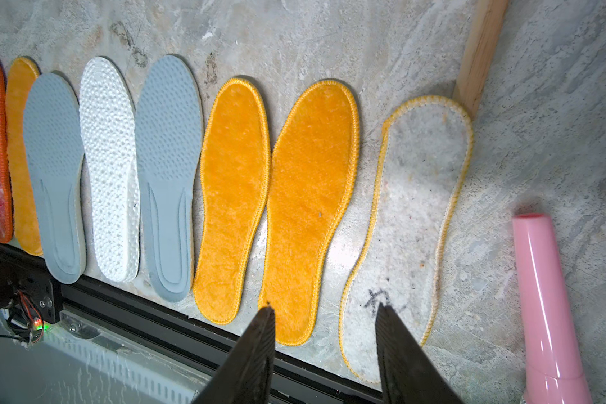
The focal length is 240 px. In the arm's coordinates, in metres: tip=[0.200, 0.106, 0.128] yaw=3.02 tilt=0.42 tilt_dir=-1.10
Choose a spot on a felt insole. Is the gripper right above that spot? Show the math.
Felt insole: at (415, 209)
Where the gripper would land: (357, 243)
Gap right in the image ≈ 0.047 m
Gap up in the image ≈ 0.031 m
Image right, in the arm's axes = (cos(yaw), sin(yaw)) = (cos(3.02), sin(3.02)) = (-0.993, 0.121)
Image up, in the arm's axes = (-sin(yaw), cos(yaw)) = (-0.121, -0.993)
Move = gap right · image right + gap up · image up = 0.047 · (-0.993, 0.121) + 0.031 · (-0.121, -0.993) = (-0.050, -0.025) m
Target = tip + move = (0.200, 0.106) + (-0.050, -0.025) = (0.150, 0.081) m
Distance to move = √((-0.050)² + (-0.025)²) = 0.056 m
Lined up (within 0.02 m)? 0.056 ≥ 0.02, so no
